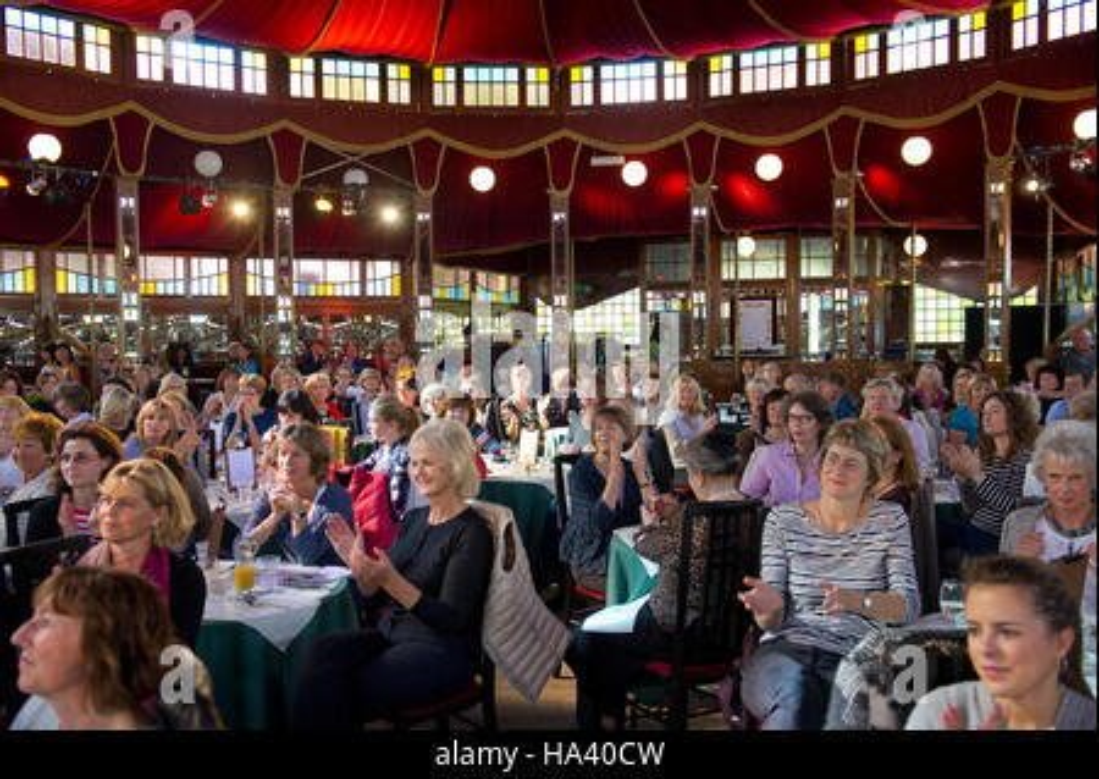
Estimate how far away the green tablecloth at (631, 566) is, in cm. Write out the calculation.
Opposite edges: (634, 527), (629, 602)
Physical size ≈ 30.4 cm
Size in pixels = sqrt((634 - 629)^2 + (602 - 527)^2) = 75 px
Focal length ≈ 960 px
Distance from the camera = focal length * physical size / size in pixels = 960 * 30.4 / 75 = 389.1 cm
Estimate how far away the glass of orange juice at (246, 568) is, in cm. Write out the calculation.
Opposite edges: (245, 538), (243, 593)
Physical size ≈ 17.6 cm
Size in pixels = sqrt((245 - 243)^2 + (593 - 538)^2) = 55 px
Distance from the camera = focal length * physical size / size in pixels = 960 * 17.6 / 55 = 307.2 cm
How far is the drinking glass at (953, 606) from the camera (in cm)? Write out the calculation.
Opposite edges: (954, 578), (955, 627)
Physical size ≈ 13.2 cm
Size in pixels = sqrt((955 - 954)^2 + (627 - 578)^2) = 49 px
Distance from the camera = focal length * physical size / size in pixels = 960 * 13.2 / 49 = 258.6 cm
